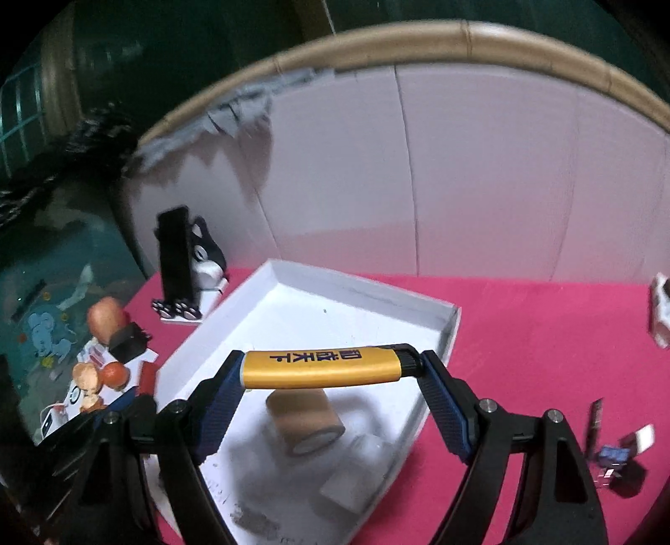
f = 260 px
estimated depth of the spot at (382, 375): 4.0 inches.
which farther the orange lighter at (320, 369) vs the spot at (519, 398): The spot at (519, 398).
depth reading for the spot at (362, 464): 5.6 inches.
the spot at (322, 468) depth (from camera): 6.7 inches.
